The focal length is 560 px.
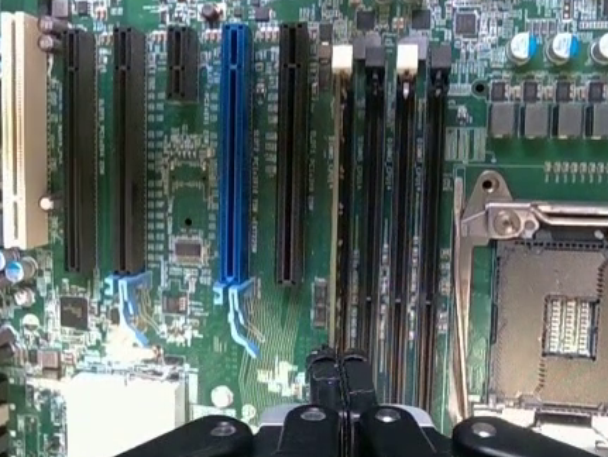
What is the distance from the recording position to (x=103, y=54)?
0.674 feet

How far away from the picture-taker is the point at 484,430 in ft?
0.348

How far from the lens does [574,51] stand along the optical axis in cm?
17.4

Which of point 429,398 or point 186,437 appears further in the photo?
point 429,398

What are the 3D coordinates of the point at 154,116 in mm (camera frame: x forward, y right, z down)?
(205, -56, -42)

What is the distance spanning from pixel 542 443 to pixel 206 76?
0.158m

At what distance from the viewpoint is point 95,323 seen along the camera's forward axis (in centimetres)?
21.8

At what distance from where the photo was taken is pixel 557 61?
0.181 m

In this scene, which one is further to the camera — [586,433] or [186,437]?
[586,433]

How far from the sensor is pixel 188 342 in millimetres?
212

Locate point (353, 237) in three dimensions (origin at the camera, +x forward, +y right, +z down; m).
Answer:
(0.196, 0.017, 0.003)

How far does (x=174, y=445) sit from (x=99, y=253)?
0.433 ft

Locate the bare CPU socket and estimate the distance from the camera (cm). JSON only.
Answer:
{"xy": [567, 305], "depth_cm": 18.8}

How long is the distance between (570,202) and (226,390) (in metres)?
0.140

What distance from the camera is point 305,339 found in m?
0.205

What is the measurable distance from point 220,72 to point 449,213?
0.093 metres

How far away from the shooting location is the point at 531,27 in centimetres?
18.2

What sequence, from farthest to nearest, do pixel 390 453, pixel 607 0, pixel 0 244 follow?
1. pixel 0 244
2. pixel 607 0
3. pixel 390 453
